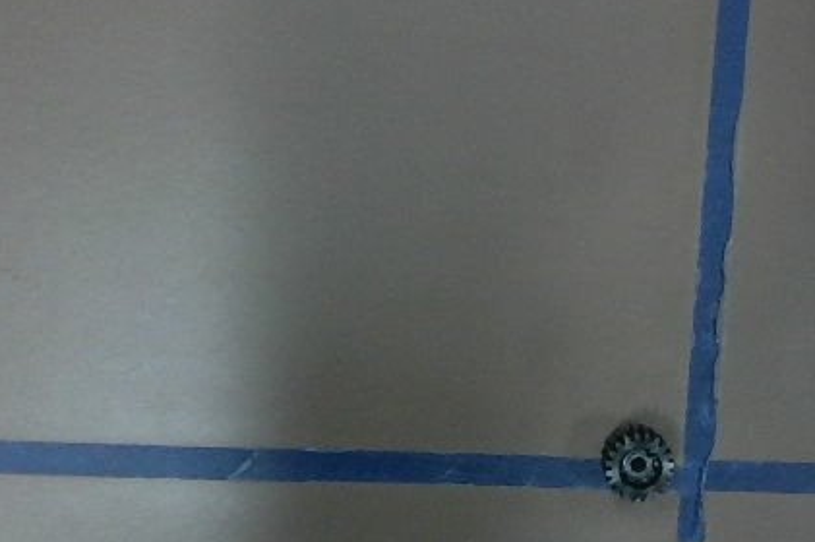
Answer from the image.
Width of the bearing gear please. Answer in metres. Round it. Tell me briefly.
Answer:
About 0.02 meters, judging by the image.
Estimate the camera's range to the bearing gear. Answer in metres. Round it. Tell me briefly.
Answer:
Approximately 0.28 meters.
